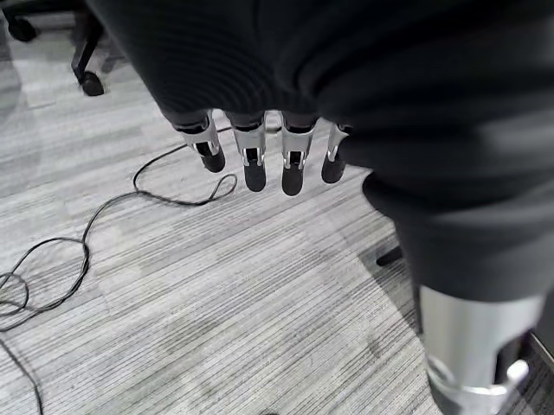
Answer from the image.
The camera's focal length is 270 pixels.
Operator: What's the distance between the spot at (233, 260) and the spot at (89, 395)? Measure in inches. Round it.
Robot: Around 14 inches.
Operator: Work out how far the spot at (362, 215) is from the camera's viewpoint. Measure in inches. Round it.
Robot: About 31 inches.
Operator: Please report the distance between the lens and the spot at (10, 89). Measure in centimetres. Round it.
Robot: Its depth is about 68 centimetres.
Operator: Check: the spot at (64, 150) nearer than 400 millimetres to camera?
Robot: no
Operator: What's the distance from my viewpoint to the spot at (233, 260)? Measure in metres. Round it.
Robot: Looks like 0.63 metres.
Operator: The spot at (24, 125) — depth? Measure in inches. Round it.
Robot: Approximately 26 inches.
